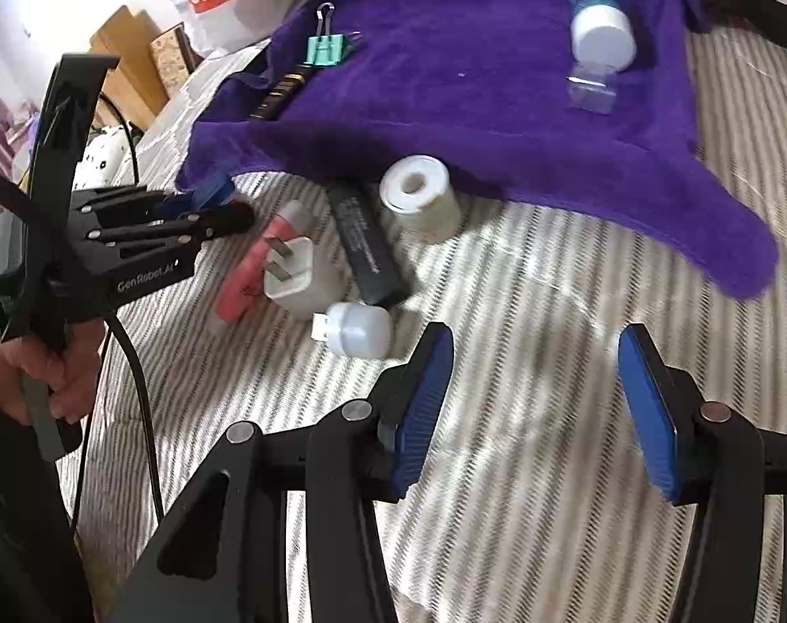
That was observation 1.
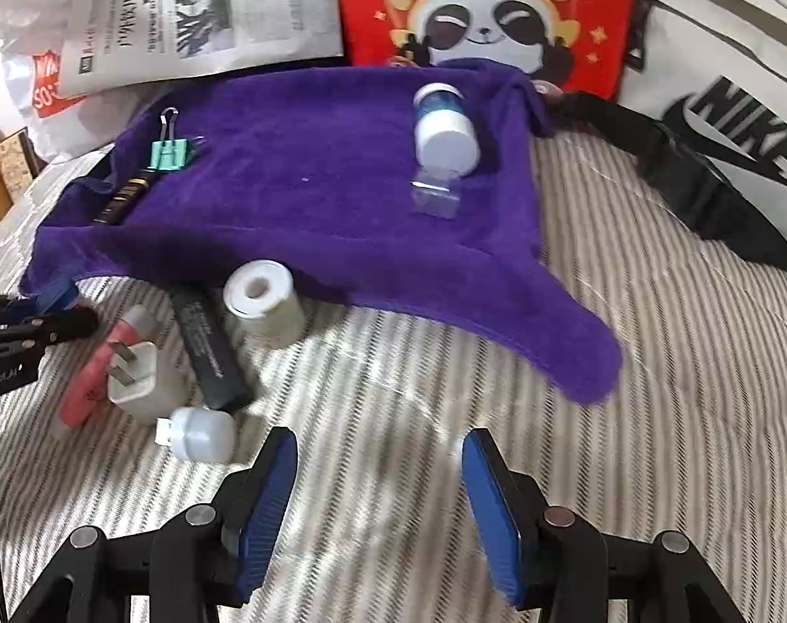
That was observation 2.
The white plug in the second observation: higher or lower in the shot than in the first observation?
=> lower
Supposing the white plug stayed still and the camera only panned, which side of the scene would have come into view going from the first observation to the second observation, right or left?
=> right
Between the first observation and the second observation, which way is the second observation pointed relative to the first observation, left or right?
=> right
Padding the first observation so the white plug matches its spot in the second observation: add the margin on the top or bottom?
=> top
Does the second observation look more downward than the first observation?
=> no
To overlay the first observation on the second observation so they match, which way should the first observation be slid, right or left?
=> left
